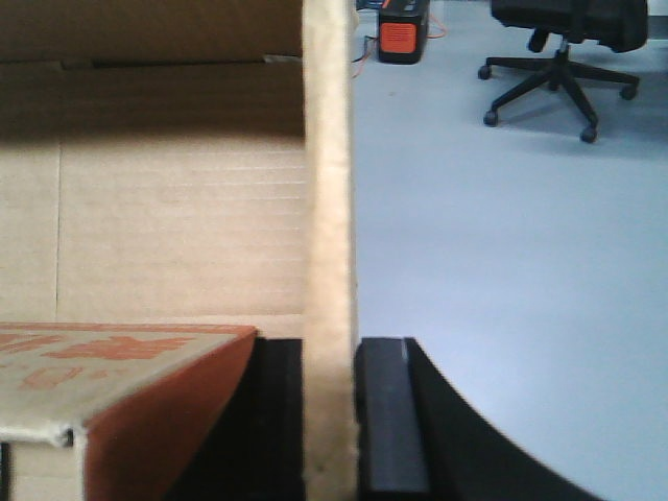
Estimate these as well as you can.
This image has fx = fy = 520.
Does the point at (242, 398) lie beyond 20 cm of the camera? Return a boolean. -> false
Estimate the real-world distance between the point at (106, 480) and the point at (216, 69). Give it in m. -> ~0.213 m
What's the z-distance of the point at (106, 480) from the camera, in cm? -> Depth: 15.0 cm.
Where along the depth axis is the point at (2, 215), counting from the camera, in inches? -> It's about 9.1 in away.
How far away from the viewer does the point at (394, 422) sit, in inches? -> 3.3 in or so.
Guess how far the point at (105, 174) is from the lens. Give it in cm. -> Estimated at 28.5 cm.
